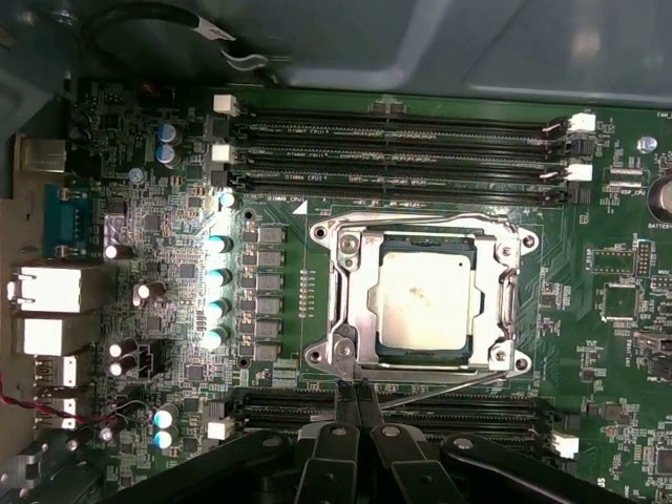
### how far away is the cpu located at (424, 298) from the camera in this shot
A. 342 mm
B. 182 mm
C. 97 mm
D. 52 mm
B.

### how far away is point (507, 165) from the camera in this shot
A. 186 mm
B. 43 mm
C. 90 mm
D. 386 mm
A.

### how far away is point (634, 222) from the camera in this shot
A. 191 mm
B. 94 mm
A.

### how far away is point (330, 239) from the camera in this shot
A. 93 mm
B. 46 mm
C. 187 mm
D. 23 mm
C.

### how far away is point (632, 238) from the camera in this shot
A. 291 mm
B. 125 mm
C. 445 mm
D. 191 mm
D.

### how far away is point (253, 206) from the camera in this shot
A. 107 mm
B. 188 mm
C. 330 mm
B.

